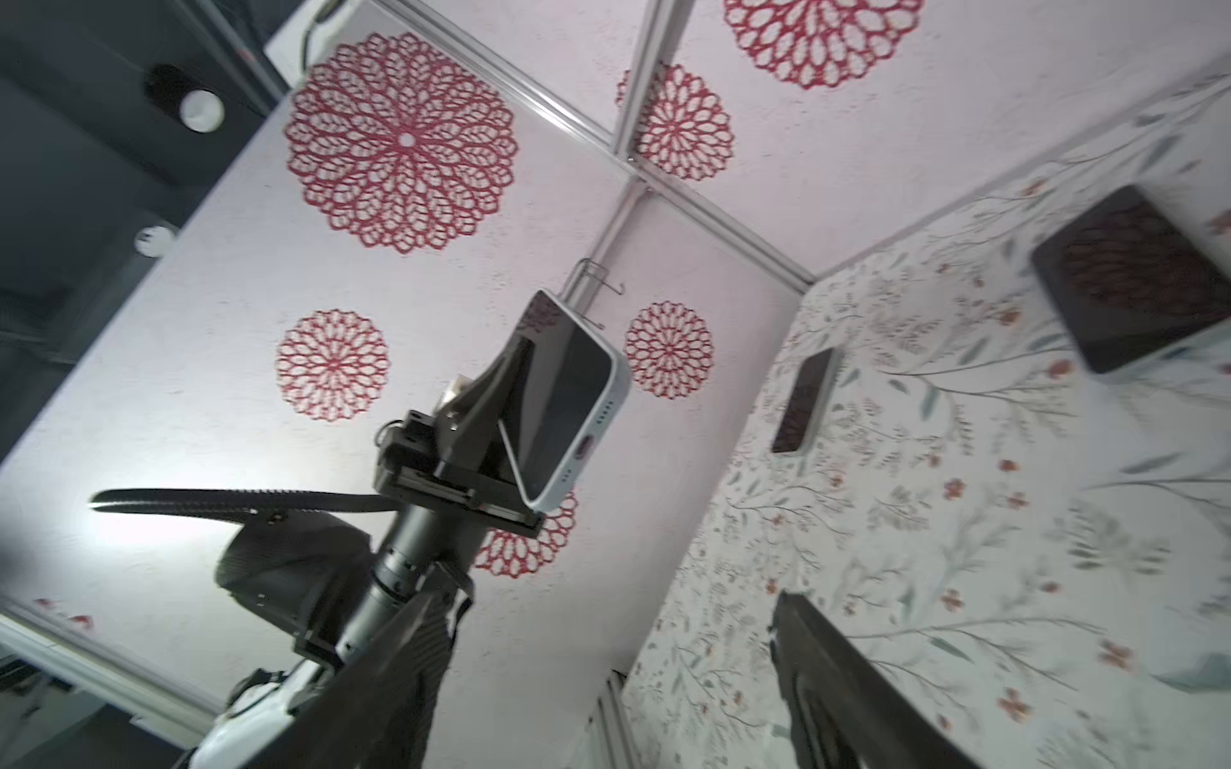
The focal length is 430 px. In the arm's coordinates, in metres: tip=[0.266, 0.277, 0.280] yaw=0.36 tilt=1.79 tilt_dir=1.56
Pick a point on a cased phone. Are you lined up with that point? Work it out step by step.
Cased phone: at (572, 393)
Where the gripper would land if it went straight down: below the image
Offset right in the image ≈ 0.025 m
Offset up in the image ≈ 0.101 m
Image right, in the arm's axes = (cos(yaw), sin(yaw)) = (cos(0.36), sin(0.36)) = (0.936, 0.352)
Image up, in the arm's axes = (-sin(yaw), cos(yaw)) = (-0.352, 0.936)
Move = offset right × image right + offset up × image up = 0.025 × (0.936, 0.352) + 0.101 × (-0.352, 0.936) = (-0.012, 0.103) m
Goal = tip + move = (0.266, 0.277) + (-0.012, 0.103) = (0.254, 0.380) m
Distance to move = √((-0.012)² + 0.103²) = 0.104 m
Lined up (within 0.02 m)? 0.104 ≥ 0.02, so no
